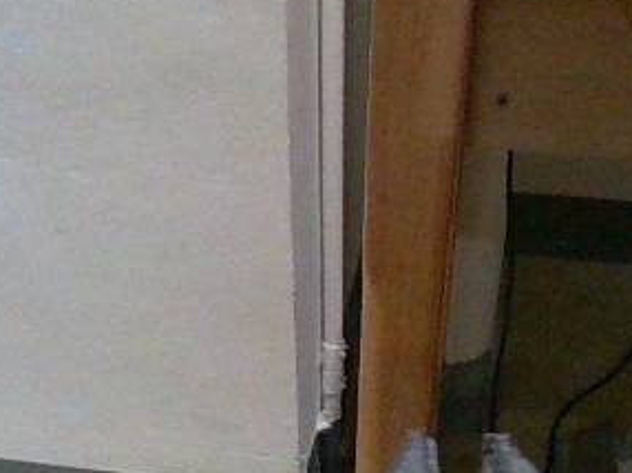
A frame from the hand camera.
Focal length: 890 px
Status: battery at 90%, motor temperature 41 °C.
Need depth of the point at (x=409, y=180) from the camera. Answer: 37.2 cm
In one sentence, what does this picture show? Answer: It shows a close, slightly blurry view of a pale panel beside an upright wooden piece, with dark cables in the shadows to the right.
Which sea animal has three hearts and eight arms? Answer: An octopus
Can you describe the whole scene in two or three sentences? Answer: A large, pale flat panel fills the left side, with a narrow white vertical strip running along its edge. To the right is an upright orange-brown wooden piece, and beyond it a dim area with dark cables. Two grey gripper tips poke in at the bottom edge.
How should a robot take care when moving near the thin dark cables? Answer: Move slowly and avoid snagging or pulling them.
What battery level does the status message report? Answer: 90%
